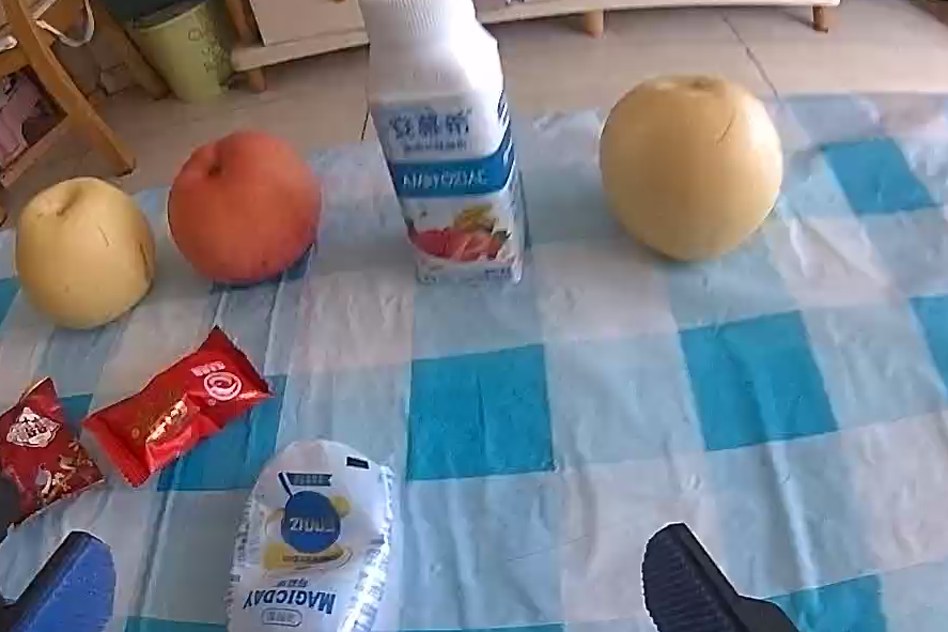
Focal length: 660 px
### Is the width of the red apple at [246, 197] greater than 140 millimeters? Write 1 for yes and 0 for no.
0

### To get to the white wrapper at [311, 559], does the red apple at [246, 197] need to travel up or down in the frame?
down

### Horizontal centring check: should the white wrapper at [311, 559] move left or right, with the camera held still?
right

